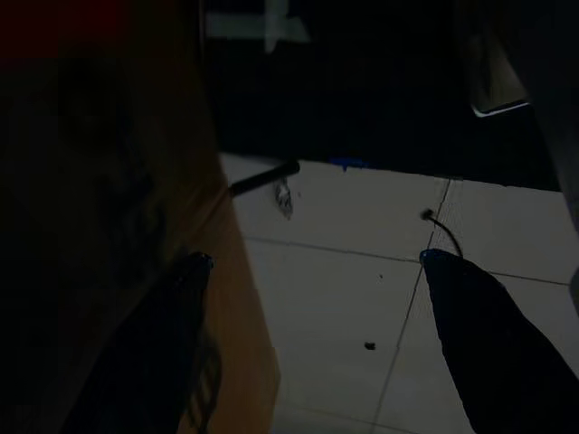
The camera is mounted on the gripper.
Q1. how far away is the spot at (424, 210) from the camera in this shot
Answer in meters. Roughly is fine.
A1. around 0.62 meters

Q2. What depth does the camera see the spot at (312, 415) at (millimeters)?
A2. around 946 millimeters

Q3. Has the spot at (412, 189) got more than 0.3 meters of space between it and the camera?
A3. yes

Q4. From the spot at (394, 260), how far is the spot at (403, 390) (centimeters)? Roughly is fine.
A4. around 37 centimeters

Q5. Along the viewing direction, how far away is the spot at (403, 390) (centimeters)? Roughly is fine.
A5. around 86 centimeters

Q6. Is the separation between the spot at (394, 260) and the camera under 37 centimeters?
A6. no

